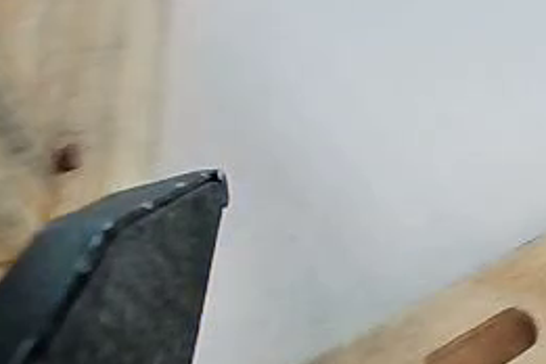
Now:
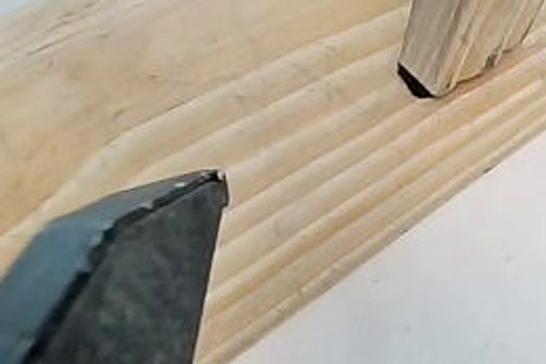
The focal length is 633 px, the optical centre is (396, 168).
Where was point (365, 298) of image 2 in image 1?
hidden
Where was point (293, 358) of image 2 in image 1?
hidden
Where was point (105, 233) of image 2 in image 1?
on the gripper
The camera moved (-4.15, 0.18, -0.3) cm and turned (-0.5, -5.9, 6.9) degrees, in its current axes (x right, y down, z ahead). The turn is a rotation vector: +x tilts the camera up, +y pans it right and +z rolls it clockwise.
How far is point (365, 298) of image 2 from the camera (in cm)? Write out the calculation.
Same point in image 1: hidden, so can't triangulate
Depth by eye ≈ 17.6 cm
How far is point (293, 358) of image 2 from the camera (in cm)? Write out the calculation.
Same point in image 1: hidden, so can't triangulate
Depth by eye ≈ 16.8 cm
